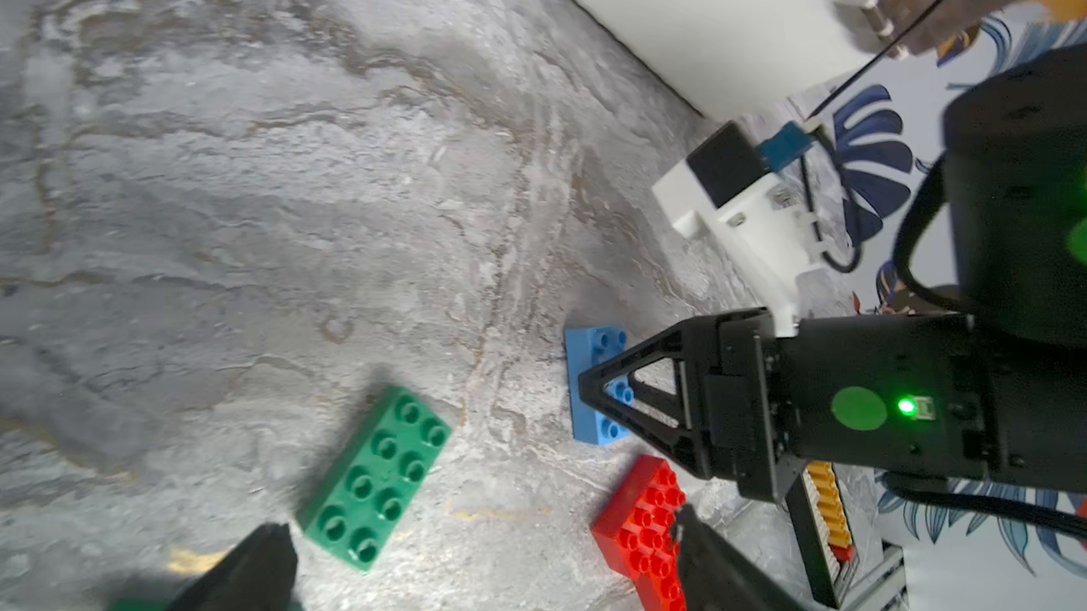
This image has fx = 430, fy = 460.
Find the true width of the green brick at pixel (377, 477). No need to be exact. Reply in plain English.

Roughly 3 centimetres.

depth of the green brick at pixel (377, 477)
No need to be exact. Reply in plain English.

Roughly 18 centimetres from the viewpoint.

